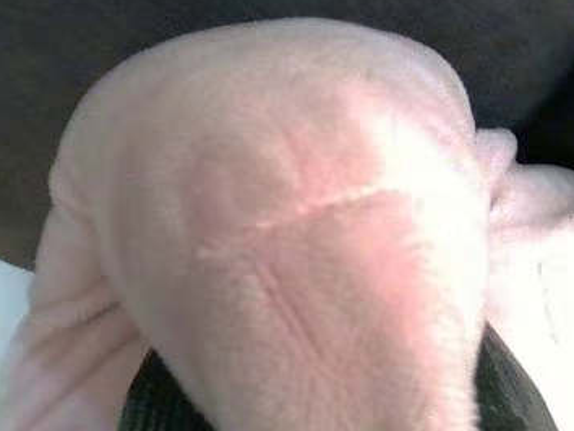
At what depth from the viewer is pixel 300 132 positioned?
59mm

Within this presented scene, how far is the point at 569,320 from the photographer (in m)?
0.102

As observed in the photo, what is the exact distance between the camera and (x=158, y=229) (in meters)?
0.061

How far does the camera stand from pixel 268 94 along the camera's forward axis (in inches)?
2.42

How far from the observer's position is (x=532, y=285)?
104mm

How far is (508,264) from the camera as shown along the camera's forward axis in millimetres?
106

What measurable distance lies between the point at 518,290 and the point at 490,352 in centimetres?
4.2

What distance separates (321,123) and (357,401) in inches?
0.97

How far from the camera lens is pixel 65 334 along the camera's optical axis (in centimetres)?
11.0

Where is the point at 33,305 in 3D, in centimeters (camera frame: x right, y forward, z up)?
(-4.6, 11.5, -1.6)

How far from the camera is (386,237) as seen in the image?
0.186ft

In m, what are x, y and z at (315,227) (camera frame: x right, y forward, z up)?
(0.002, 0.057, -0.001)

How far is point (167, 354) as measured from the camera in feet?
0.205

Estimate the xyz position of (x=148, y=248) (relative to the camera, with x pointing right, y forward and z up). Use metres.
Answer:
(-0.013, 0.062, -0.003)
